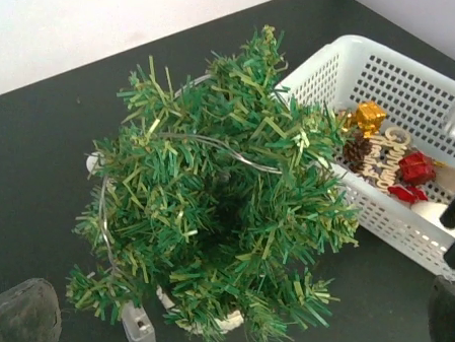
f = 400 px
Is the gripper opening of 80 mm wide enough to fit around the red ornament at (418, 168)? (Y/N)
Y

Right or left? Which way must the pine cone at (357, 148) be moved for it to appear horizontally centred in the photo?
left

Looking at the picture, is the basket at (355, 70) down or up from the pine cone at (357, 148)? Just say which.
up

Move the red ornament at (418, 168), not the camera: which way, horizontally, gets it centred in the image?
left

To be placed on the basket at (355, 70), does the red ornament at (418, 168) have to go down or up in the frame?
up

